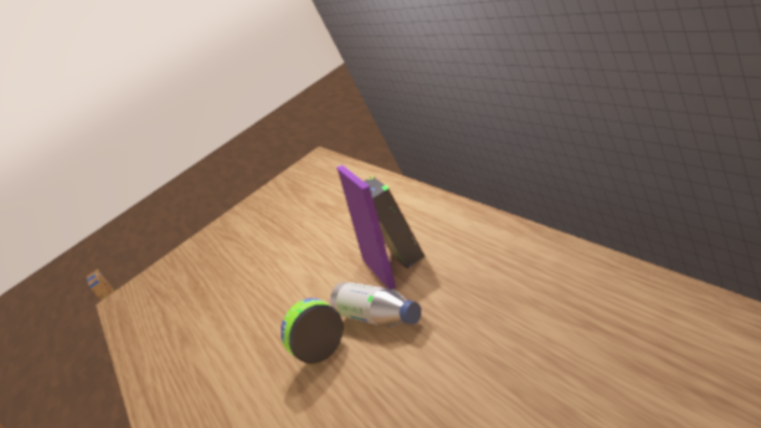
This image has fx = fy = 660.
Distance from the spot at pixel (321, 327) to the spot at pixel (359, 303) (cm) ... 6.2
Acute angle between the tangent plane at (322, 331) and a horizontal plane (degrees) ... 90
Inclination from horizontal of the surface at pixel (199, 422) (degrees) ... 0
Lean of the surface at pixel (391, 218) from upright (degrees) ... 0
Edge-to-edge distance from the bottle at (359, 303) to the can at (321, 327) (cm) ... 1.0
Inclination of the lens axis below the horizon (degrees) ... 27
